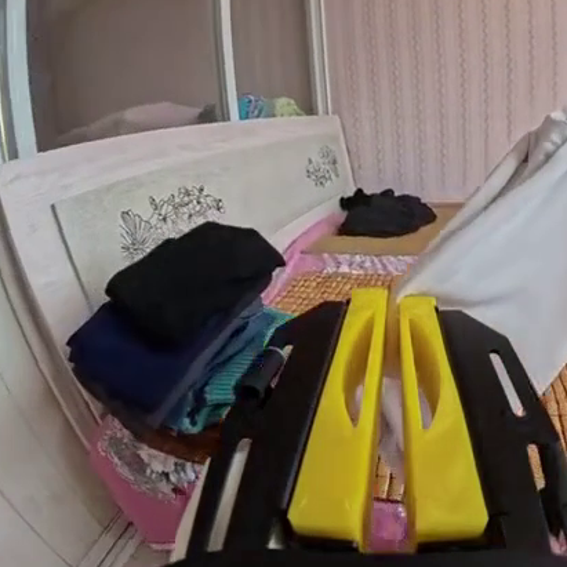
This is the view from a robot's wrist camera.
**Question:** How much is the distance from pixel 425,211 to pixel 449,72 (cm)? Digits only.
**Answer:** 90

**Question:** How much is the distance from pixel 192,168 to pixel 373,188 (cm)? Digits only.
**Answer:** 160

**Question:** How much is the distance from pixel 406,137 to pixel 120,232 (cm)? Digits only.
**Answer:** 193

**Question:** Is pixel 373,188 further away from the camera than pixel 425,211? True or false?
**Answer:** True

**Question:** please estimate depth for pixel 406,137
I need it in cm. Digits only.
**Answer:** 228

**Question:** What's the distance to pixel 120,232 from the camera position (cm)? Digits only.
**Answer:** 99

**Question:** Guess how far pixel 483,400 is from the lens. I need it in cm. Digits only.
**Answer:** 7

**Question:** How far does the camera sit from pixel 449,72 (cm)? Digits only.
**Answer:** 198

